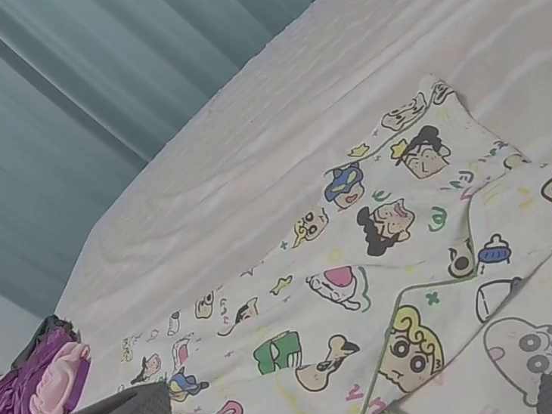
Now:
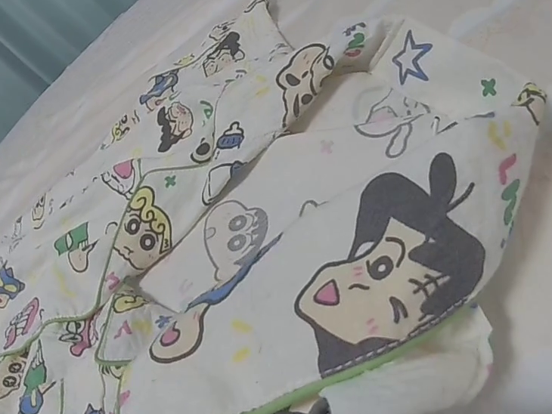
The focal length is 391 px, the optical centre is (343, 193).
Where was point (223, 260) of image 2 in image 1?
[527, 383]
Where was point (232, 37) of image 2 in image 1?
[429, 131]
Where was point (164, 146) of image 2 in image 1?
[374, 249]
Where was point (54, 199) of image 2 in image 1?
[227, 299]
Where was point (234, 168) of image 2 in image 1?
[514, 285]
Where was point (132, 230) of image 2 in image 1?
[400, 352]
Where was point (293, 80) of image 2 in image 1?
out of view
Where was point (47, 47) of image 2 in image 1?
[143, 124]
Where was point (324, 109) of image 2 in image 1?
out of view
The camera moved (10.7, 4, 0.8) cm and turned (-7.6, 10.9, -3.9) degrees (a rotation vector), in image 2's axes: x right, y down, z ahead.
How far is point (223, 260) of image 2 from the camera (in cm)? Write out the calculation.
Match in image 1: (527, 383)
Lens distortion: too large to triangulate
Depth ≈ 18.2 cm
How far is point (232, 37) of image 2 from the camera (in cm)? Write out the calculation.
Match in image 1: (429, 131)
Lens distortion: too large to triangulate
Depth ≈ 30.3 cm
